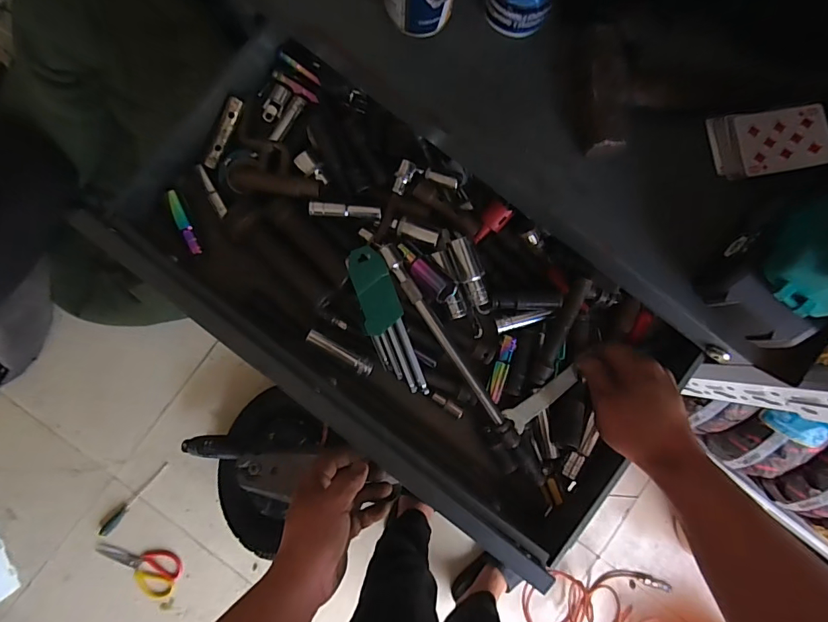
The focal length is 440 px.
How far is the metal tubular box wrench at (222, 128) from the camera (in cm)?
50.7
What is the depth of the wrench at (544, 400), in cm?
48.9
